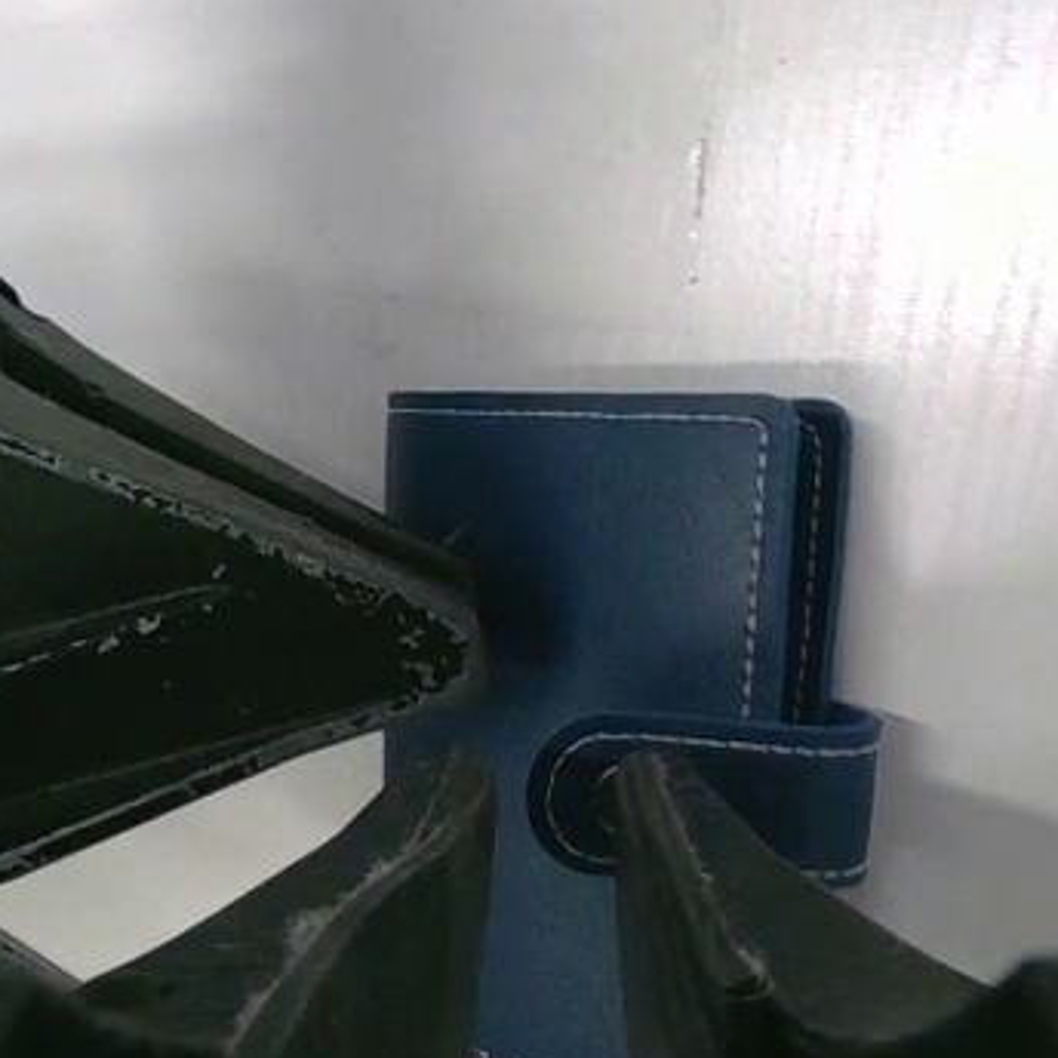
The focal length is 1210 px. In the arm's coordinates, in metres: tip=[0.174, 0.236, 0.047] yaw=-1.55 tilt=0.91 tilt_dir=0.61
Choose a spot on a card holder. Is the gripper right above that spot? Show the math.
Card holder: at (650, 539)
Spot straight below the gripper: (591, 756)
Offset right in the image ≈ 0.000 m
Offset up in the image ≈ 0.027 m
Image right, in the arm's axes = (cos(yaw), sin(yaw)) = (cos(-1.55), sin(-1.55)) = (0.021, -1.000)
Image up, in the arm's axes = (-sin(yaw), cos(yaw)) = (1.000, 0.021)
Move = offset right × image right + offset up × image up = 0.000 × (0.021, -1.000) + 0.027 × (1.000, 0.021) = (0.027, 0.001) m
New position = tip + move = (0.174, 0.236) + (0.027, 0.001) = (0.201, 0.237) m
Length of the move = √(0.027² + 0.001²) = 0.027 m
Lined up (within 0.02 m)? 0.027 ≥ 0.02, so no
